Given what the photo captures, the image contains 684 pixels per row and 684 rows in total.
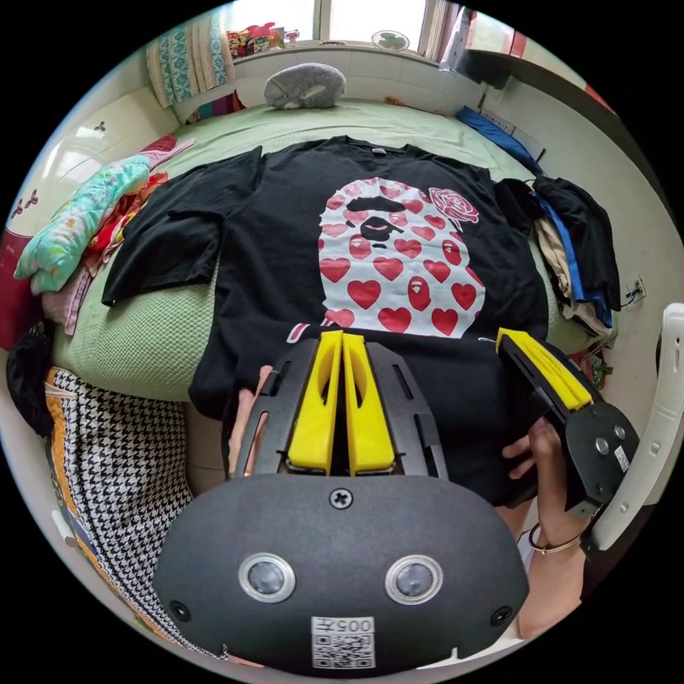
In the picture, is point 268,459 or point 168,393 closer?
point 268,459

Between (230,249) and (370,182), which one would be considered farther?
(370,182)

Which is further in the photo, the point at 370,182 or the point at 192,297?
the point at 370,182

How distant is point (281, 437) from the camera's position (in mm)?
67

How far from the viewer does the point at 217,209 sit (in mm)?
256

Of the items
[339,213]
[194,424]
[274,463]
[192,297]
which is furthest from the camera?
[194,424]

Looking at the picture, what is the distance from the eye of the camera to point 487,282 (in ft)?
0.875

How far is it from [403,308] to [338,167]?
36.2cm

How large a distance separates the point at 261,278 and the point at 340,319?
12.9 cm

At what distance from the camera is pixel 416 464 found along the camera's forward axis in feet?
0.198

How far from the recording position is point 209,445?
63.2cm

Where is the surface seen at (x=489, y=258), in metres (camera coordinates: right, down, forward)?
(0.255, -0.156, 0.278)

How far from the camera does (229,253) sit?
26.2 cm

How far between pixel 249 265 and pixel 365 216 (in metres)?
0.208

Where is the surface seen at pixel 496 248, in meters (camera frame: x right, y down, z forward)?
(0.284, -0.186, 0.284)

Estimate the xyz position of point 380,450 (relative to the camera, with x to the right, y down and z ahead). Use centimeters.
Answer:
(1.3, 3.7, 6.6)

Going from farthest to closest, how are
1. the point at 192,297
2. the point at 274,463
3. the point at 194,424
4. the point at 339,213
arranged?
the point at 194,424 → the point at 339,213 → the point at 192,297 → the point at 274,463

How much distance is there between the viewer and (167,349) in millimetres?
236

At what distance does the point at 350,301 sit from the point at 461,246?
22.3 centimetres

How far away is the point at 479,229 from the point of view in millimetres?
296

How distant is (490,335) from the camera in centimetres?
27.1

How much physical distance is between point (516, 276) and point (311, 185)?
0.420 metres
